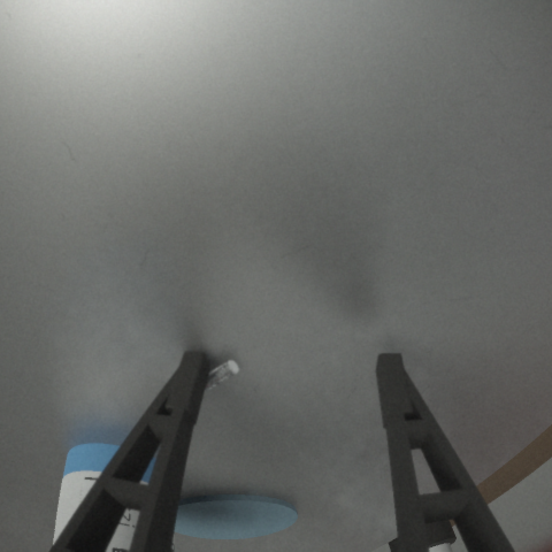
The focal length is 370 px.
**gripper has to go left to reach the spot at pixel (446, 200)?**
Nope.

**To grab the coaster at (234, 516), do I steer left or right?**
left

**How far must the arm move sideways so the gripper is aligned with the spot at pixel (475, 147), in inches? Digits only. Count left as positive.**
-2

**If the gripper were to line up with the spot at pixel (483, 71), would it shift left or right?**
right

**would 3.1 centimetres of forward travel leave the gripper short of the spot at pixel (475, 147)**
Nope.

